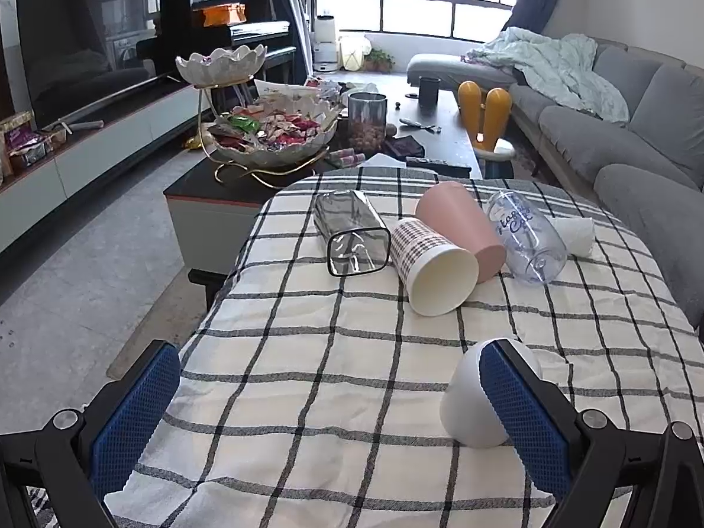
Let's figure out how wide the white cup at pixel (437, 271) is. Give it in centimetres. 6.2 centimetres
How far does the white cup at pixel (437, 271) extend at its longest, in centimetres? 9.0 centimetres
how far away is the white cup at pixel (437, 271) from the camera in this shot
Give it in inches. 12.4 inches
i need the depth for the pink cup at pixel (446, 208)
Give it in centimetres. 38.2 centimetres
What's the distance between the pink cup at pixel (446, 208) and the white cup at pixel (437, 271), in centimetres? 9.8 centimetres
